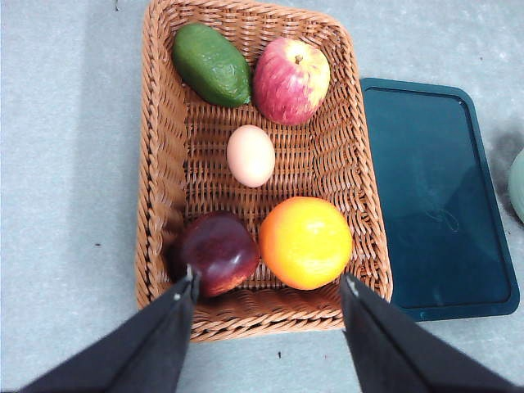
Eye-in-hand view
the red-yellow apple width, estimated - 6.8 cm
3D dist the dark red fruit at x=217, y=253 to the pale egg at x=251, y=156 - 9.5 cm
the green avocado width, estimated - 5.4 cm
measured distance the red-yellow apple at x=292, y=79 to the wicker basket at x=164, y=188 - 14.2 cm
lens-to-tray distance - 41.5 cm
